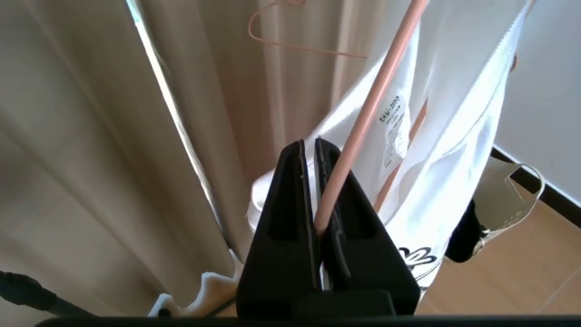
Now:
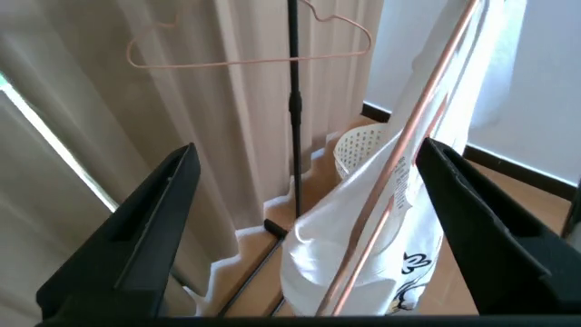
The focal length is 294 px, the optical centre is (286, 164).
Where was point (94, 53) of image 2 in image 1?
[220, 16]
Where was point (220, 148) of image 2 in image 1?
[302, 133]
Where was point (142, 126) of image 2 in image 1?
[239, 95]
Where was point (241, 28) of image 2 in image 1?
[360, 18]
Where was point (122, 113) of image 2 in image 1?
[226, 79]
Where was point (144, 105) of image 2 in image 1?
[247, 76]
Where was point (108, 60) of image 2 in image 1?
[229, 26]
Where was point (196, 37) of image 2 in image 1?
[314, 19]
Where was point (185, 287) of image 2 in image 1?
[231, 251]
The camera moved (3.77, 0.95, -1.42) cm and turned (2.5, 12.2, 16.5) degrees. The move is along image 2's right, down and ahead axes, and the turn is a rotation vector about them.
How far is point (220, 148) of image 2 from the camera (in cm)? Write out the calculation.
Same point in image 1: (302, 133)
Lens distortion: small
With the camera's turn undone = (302, 133) rotated by (-2.5, -12.2, -16.5) degrees = (232, 151)
Disparity in x = 232 - 220 = 12 px
Pixels from centre = 232 - 286 = -54 px
Depth = (focal length * move right - pixels from centre * move ahead) / disparity = (294 * 3.77 - (-54) * (-1.42)) / 12 = (1108.38 - 76.68) / 12 = 1031.7 / 12 = 86.0 cm
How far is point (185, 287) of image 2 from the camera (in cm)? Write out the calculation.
Same point in image 1: (231, 251)
Lens distortion: small
With the camera's turn undone = (231, 251) rotated by (-2.5, -12.2, -16.5) degrees = (194, 293)
Disparity in x = 194 - 185 = 9 px, too small to triangulate
Depth ~ 107.8 cm
